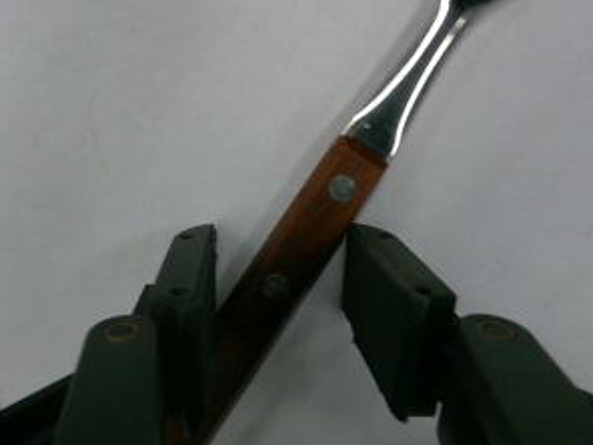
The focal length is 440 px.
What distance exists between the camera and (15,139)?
3.96 inches

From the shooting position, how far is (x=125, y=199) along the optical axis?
0.104 metres

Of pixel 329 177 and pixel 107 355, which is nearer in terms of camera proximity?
pixel 107 355

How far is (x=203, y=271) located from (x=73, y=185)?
1.99 inches

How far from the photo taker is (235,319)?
0.091 meters

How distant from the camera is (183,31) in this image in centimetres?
10.2

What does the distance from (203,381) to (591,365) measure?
0.102 m

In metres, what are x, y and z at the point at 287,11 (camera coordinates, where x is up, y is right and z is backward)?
(0.050, -0.002, -0.103)

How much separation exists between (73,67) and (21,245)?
0.153 feet

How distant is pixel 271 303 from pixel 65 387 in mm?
46

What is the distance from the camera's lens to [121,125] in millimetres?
103

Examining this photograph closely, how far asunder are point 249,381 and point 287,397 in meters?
0.011

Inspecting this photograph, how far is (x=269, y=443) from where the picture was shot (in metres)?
0.113

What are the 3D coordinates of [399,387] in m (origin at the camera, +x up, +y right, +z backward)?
(-0.025, 0.016, -0.068)

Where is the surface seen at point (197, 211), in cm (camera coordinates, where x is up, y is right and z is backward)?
(0.3, -2.5, -10.6)

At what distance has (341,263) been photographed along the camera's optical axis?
11.1cm

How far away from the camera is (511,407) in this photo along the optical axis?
4.9 cm

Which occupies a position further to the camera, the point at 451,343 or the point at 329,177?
the point at 329,177

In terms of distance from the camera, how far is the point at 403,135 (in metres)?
0.108

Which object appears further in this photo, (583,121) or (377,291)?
(583,121)
